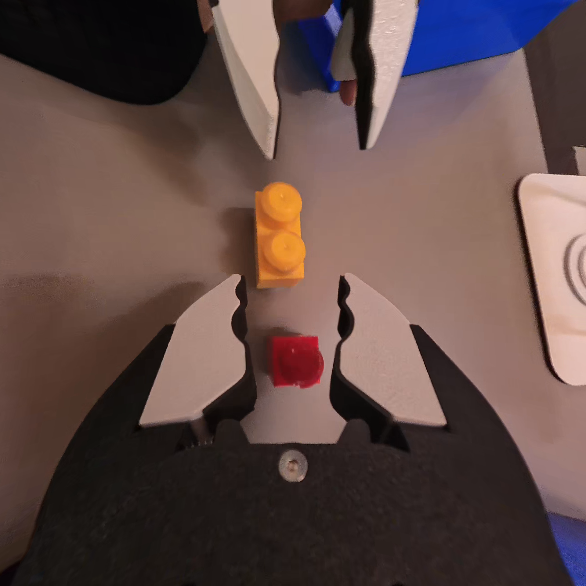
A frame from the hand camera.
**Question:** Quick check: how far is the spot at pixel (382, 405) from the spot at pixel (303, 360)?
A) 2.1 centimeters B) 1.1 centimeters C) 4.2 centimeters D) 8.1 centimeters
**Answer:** D) 8.1 centimeters

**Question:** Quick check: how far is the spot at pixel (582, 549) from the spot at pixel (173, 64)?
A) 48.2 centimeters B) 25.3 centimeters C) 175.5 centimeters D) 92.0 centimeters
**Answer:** A) 48.2 centimeters

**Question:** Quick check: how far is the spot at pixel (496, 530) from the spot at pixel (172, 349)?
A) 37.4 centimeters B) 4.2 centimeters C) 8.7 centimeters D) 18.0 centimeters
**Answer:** C) 8.7 centimeters

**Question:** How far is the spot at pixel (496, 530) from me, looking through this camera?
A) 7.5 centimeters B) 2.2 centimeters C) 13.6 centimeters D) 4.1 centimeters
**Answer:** D) 4.1 centimeters

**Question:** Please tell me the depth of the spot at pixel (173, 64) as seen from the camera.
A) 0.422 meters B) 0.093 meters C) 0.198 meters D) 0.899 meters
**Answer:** C) 0.198 meters

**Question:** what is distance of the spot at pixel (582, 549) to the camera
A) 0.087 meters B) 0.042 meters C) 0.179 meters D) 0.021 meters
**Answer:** C) 0.179 meters

